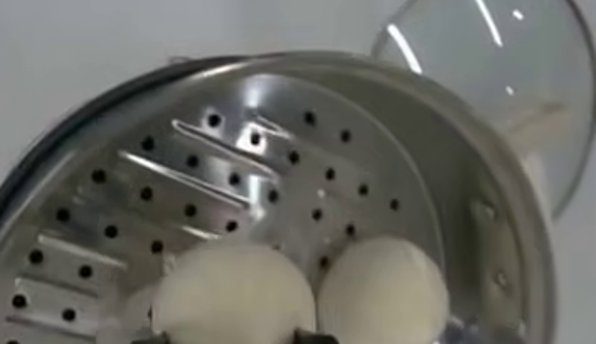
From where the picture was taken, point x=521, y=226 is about 12 in away.
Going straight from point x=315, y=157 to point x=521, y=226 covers 4 in.
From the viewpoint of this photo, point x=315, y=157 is 12 in away.
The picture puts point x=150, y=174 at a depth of 10 in.
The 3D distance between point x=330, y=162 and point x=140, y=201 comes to 4 in.
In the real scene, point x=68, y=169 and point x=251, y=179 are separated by 4 in, point to point.
